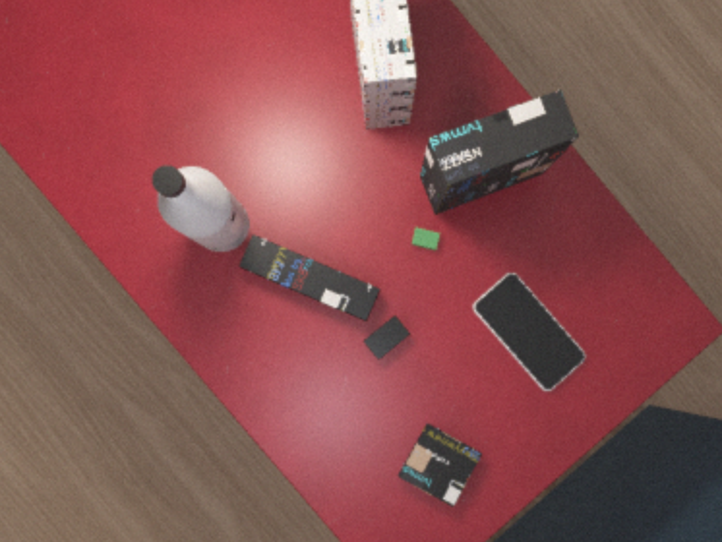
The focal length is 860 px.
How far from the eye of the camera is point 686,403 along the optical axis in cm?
193.2

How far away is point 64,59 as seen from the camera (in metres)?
1.21

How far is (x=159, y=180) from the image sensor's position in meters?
0.88

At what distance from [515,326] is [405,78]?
37.4cm

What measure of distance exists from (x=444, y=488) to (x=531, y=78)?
1.19m

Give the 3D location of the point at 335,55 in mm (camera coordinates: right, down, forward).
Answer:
(-33, -295, 1202)

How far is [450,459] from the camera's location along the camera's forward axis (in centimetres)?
112.5

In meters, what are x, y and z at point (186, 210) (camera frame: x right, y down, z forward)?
(-0.187, -0.065, 0.952)

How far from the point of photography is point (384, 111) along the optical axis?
1.11m

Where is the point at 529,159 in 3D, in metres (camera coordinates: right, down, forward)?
(0.197, -0.131, 1.002)

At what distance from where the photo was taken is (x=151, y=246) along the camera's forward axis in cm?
118.2

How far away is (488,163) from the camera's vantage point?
96.8 centimetres

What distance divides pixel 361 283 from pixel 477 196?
0.20 m

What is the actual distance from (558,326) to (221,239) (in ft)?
1.51

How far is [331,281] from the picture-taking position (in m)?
1.14

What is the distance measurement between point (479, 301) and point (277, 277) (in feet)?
0.89

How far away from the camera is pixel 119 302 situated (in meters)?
1.98
